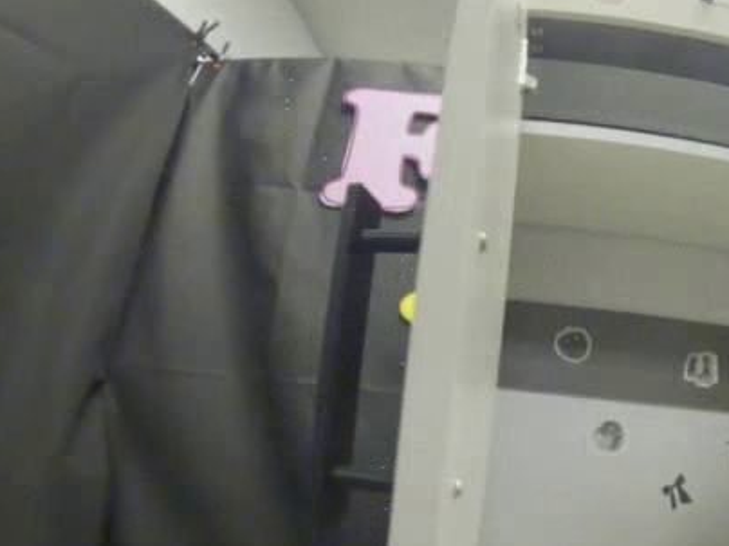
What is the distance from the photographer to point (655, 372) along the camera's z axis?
24.92 inches

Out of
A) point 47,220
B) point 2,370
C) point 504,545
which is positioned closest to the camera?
point 504,545

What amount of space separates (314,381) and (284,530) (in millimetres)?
287

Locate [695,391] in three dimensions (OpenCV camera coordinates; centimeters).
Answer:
(40.8, 14.7, 61.3)

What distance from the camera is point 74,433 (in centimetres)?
86.0

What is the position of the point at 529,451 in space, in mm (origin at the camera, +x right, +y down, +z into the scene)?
(202, 243, 649)

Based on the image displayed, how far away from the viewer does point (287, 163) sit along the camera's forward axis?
3.711 ft

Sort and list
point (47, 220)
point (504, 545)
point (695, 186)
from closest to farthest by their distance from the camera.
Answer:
point (695, 186) < point (504, 545) < point (47, 220)

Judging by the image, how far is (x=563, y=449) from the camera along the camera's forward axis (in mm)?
639

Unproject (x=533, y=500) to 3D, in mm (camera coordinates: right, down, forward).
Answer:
(207, 311, 631)

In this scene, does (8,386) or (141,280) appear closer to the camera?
(8,386)

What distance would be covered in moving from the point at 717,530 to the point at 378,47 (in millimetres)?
3187

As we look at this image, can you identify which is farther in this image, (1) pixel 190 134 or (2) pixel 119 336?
(1) pixel 190 134

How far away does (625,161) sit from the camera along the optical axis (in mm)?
503

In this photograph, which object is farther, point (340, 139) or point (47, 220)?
point (340, 139)

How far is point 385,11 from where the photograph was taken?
279.0 cm

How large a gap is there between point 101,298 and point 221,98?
572mm

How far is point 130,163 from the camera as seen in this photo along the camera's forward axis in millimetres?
1083

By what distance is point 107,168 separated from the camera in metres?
1.014

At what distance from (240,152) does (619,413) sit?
0.909 meters

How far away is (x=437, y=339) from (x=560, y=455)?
0.565m

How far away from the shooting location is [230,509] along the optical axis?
0.864 metres

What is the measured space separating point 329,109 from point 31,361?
31.07 inches
